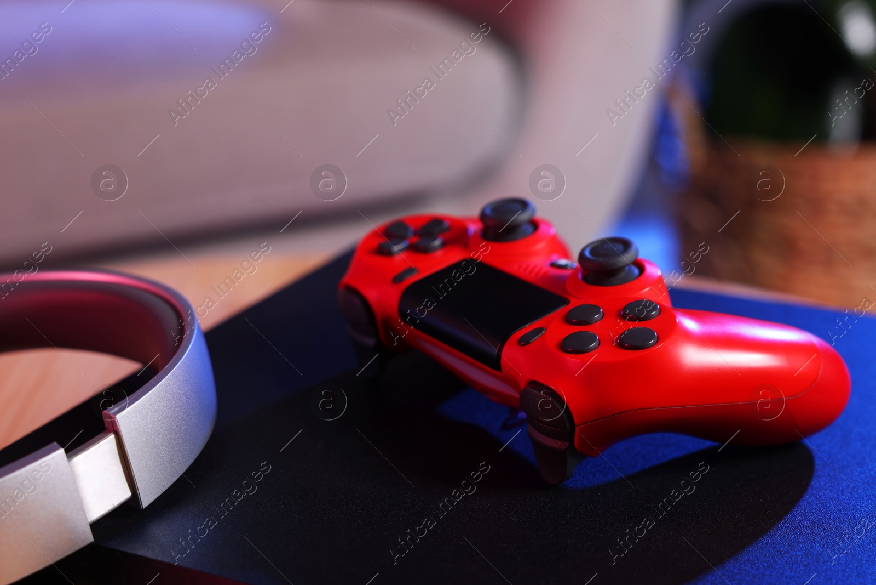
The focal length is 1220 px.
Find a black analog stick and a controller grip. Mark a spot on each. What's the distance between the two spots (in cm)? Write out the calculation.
Black analog stick: at (609, 261), depth ≈ 38.1 cm
Controller grip: at (738, 414), depth ≈ 36.0 cm
Offset across the image ≈ 5.8 cm
Depth offset = 38.1 − 36.0 = 2.1 cm
Straight-line distance = √(offset across the image² + depth offset²) = √(5.8² + 2.1²) = 6.2 cm
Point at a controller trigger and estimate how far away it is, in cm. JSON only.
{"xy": [550, 431], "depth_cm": 35.6}
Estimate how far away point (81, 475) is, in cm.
33.0
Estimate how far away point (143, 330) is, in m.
0.404
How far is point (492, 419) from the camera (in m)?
0.407
